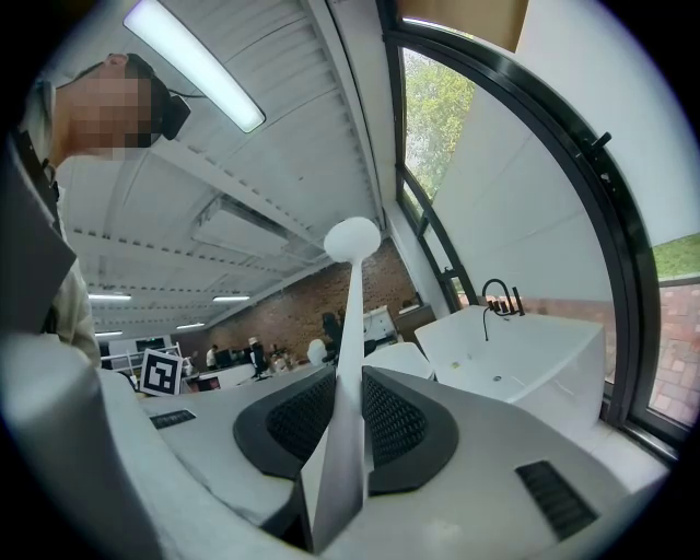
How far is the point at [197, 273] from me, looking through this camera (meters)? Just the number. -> 3.4
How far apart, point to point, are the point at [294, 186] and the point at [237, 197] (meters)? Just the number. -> 1.0
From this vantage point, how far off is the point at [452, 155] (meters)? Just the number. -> 1.2
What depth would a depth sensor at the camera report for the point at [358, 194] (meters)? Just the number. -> 3.3
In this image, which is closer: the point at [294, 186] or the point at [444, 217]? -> point at [444, 217]
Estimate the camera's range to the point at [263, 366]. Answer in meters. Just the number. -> 4.9
